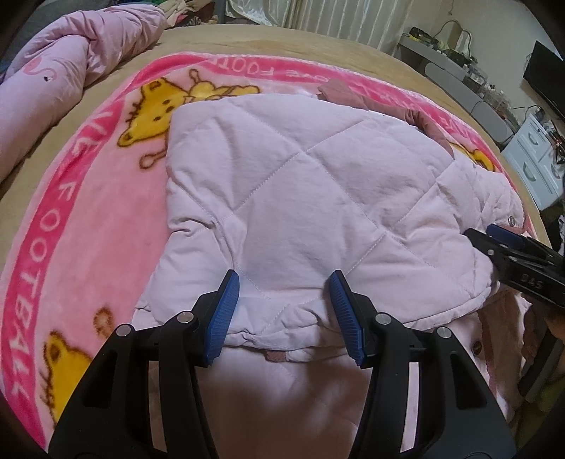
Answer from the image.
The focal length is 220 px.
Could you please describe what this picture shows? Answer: A black gripper is positioned over a folded, pale pinkish quilted item lying on a pink blanket with yellow cartoon animals, with some equipment in the background.
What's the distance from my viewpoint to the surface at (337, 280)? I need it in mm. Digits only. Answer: 103
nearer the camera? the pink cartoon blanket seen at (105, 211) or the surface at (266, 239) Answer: surface at (266, 239)
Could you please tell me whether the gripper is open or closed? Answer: It is open.
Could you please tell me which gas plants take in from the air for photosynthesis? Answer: Carbon dioxide.
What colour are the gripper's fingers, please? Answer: The gripper's fingers are black.
